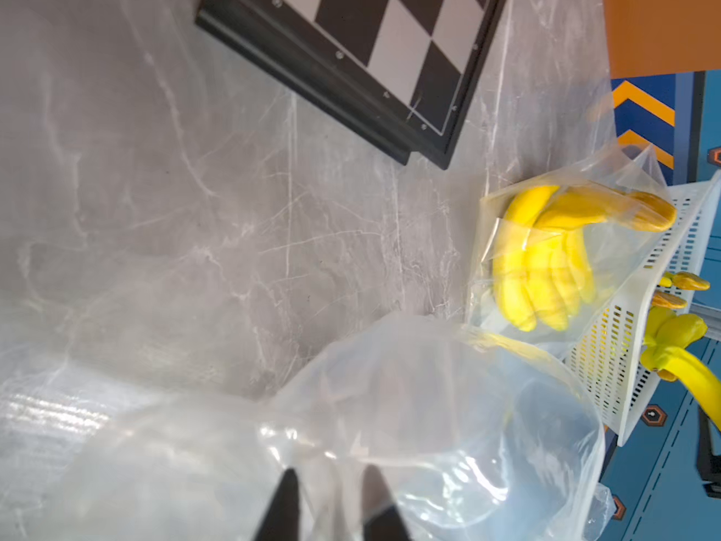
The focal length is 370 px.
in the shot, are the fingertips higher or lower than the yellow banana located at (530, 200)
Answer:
The fingertips are lower in the shot.
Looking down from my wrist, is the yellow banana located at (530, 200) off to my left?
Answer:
No.
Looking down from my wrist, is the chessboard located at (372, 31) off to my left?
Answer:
No.
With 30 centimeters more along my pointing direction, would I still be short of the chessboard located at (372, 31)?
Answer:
No.
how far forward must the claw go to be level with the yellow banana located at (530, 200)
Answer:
About 28.5 centimeters along the axis.
